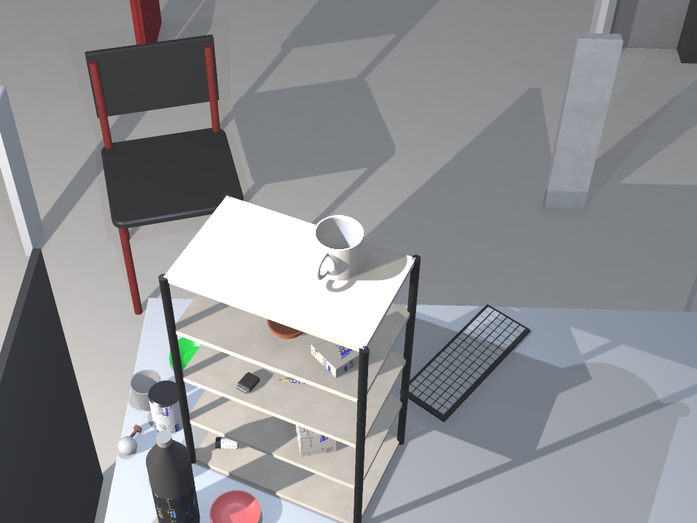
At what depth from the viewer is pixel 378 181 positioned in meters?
4.387

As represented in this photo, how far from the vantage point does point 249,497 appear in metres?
2.357

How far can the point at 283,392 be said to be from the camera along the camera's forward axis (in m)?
2.191

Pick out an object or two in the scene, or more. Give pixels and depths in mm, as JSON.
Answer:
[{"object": "bottle", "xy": [172, 481], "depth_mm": 2149}, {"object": "battery", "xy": [226, 444], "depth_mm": 2431}]

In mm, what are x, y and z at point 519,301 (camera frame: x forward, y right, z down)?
(3952, 621, 144)

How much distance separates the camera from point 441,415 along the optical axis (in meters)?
2.518

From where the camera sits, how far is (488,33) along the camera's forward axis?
201.14 inches

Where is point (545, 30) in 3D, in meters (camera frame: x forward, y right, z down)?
(5.128, 0.928, -1.086)

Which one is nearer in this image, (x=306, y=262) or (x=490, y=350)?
(x=306, y=262)

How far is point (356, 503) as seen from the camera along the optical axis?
224.2 cm

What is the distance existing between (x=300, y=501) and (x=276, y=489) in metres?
0.059

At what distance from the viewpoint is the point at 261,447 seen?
89.65 inches

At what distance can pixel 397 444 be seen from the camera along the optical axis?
2464mm

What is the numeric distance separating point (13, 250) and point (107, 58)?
3.107 feet

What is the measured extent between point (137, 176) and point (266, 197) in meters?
0.728

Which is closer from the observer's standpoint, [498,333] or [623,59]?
[498,333]

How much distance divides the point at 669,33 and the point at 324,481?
11.031 feet
